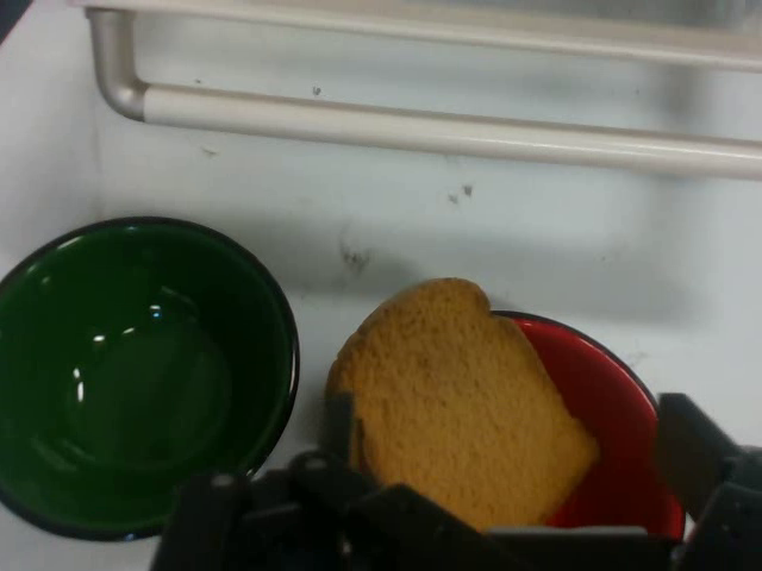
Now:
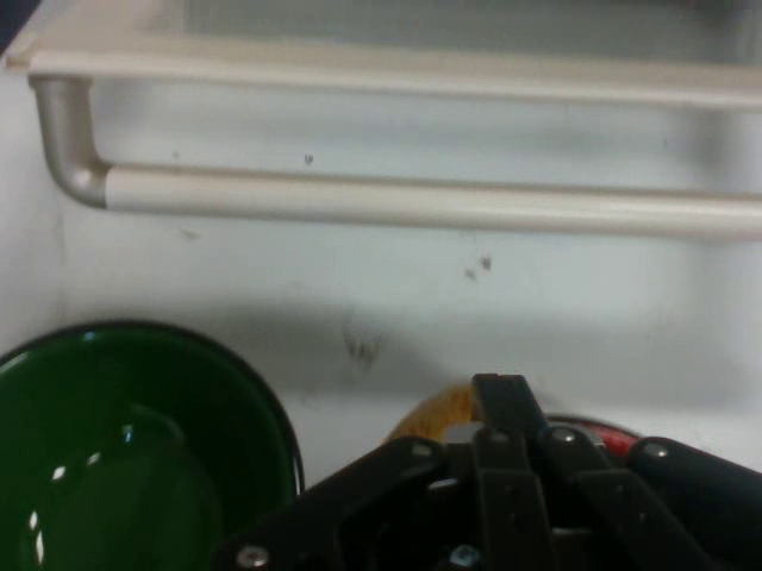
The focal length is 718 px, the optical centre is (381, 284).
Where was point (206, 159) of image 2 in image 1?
[227, 86]
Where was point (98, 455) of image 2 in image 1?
[133, 328]
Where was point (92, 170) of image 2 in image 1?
[133, 89]
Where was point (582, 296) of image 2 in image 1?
[549, 223]
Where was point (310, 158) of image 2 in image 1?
[317, 90]
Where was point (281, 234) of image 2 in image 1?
[290, 156]
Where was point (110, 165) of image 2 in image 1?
[147, 86]
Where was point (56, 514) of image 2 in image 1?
[95, 370]
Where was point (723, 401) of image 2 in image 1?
[660, 316]
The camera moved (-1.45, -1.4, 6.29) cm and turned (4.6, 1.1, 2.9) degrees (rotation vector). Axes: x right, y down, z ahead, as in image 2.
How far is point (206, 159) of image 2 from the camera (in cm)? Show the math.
Same point in image 1: (227, 86)
Lens distortion: small
Corrected for the turn = (227, 86) rotated by (-4.6, -1.1, -2.9) degrees = (207, 154)
Parallax in y = 154 - 159 = -5 px, too small to triangulate
Estimated depth ≈ 42.2 cm
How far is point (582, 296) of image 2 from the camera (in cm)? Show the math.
Same point in image 1: (549, 223)
Lens distortion: small
Corrected for the turn = (549, 223) rotated by (-4.6, -1.1, -2.9) degrees = (532, 273)
Parallax in x = 532 - 582 = -50 px
Pixels from centre = 532 - 381 = 151 px
Depth = (focal length * move right - pixels from centre * move ahead) / parallax = (718 * (-1.45) - 151 * 6.29) / (-50) = (-1041.1 - 949.79) / (-50) = -1990.89 / (-50) = 39.8 cm
